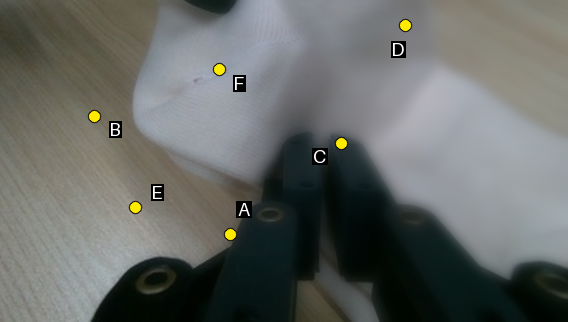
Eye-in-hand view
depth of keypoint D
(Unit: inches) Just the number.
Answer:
3.7
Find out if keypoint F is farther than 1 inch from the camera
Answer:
yep
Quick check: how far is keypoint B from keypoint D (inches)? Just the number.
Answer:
4.6
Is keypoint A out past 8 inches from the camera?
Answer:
nope
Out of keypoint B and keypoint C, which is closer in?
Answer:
keypoint C
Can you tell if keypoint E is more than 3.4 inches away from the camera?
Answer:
yep
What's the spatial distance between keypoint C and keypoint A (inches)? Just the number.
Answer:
1.8
